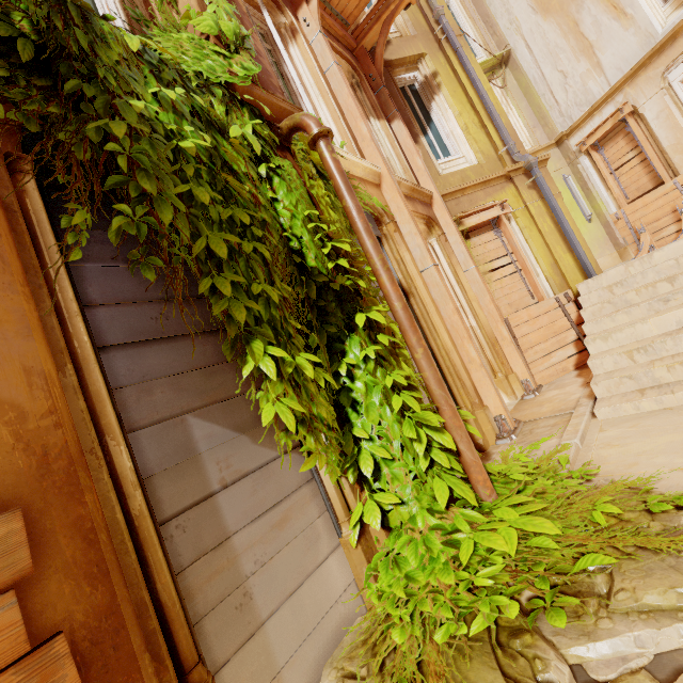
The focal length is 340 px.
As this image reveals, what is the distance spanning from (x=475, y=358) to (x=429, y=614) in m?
3.77

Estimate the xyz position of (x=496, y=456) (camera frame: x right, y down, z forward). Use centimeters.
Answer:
(207, 153, 456)

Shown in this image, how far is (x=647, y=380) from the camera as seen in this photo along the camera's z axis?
14.5 feet

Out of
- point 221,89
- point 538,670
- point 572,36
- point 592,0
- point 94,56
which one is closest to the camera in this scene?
point 538,670

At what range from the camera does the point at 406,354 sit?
306 cm

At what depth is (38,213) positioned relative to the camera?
2.01 meters

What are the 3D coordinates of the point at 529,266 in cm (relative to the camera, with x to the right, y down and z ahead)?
(419, -168, 761)

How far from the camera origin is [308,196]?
11.6ft

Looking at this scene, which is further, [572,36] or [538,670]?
[572,36]

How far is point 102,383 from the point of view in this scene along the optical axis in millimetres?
1920

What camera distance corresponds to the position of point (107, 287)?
7.30ft

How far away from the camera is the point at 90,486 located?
1.61 metres

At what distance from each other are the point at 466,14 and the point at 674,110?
8.20 m

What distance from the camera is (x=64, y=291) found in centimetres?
195

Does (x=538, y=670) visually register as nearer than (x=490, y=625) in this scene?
Yes

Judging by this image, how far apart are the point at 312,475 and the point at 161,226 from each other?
2.11m

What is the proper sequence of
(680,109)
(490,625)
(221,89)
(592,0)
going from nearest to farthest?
1. (490,625)
2. (221,89)
3. (680,109)
4. (592,0)

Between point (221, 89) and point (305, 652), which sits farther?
point (221, 89)

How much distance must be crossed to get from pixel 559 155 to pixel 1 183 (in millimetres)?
14122

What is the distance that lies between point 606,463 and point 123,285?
177 inches

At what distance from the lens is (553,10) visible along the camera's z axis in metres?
10.3

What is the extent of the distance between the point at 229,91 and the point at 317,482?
3.61 metres

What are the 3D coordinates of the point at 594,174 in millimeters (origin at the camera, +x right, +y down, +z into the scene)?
(8008, -5277, 10789)
